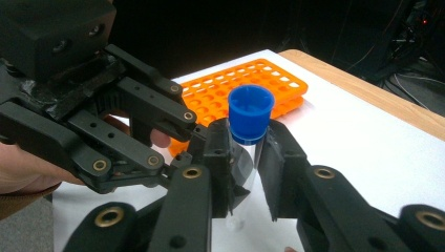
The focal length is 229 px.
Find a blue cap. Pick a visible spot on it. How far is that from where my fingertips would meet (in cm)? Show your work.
Where the fingertips would meet: pixel (240, 138), depth ≈ 11.2 cm
Blue cap: pixel (251, 112), depth ≈ 6.8 cm
Ahead = object depth − fingertip depth = 6.8 − 11.2 = -4.4 cm
Right of the fingertips ≈ 0.0 cm
Down from the fingertips ≈ -1.0 cm
Distance = √(ahead² + right² + down²) = √((-4.4)² + 0.0² + (-1.0)²) = 4.5 cm
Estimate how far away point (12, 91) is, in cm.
10.6
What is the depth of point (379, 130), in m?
0.350
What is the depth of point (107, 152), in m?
0.108
